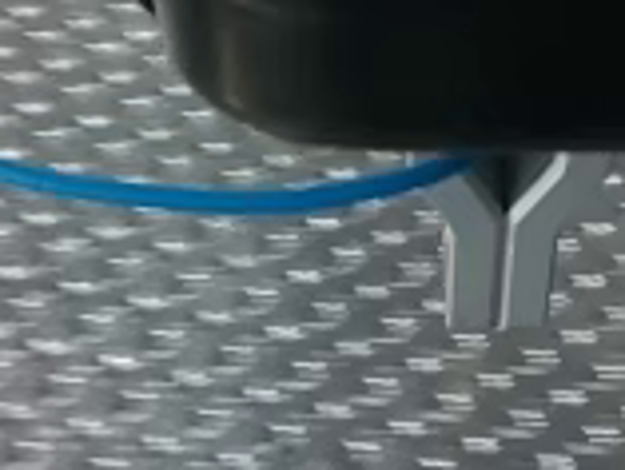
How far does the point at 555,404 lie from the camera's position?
0.320 metres

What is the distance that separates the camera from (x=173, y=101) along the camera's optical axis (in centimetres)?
38.7

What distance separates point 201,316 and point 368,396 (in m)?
0.052

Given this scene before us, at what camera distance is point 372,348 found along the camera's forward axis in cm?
33.0

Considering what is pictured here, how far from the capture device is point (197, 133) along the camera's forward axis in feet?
1.238

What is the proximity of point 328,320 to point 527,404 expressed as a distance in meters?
0.060

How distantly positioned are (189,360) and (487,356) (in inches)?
3.18

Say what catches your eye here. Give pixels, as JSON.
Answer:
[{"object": "blue cable", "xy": [5, 173]}]

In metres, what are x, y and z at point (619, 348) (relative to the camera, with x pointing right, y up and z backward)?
(0.085, -0.031, -0.330)

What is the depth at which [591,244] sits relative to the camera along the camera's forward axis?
0.353m

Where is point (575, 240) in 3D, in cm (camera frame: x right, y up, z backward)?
(7.8, -0.2, -35.4)

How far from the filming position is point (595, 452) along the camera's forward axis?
0.310 m

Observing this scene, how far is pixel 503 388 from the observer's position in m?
0.322

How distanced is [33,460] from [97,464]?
0.053 feet

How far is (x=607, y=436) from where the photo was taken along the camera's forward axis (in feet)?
1.031
